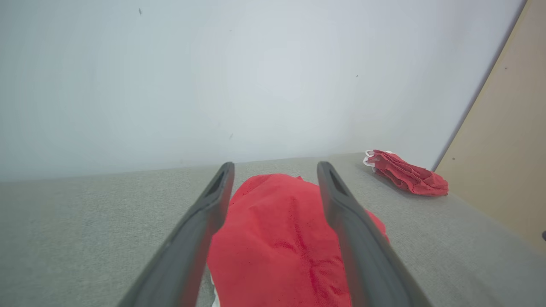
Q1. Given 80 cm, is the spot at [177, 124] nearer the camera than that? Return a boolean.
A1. true

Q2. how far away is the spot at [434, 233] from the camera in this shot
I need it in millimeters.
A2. 328 mm

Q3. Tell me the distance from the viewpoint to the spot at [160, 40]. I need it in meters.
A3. 0.385 m

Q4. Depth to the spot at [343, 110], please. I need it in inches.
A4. 27.1 in

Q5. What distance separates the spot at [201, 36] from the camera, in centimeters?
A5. 41.4 cm

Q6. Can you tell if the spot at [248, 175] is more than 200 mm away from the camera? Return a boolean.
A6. true

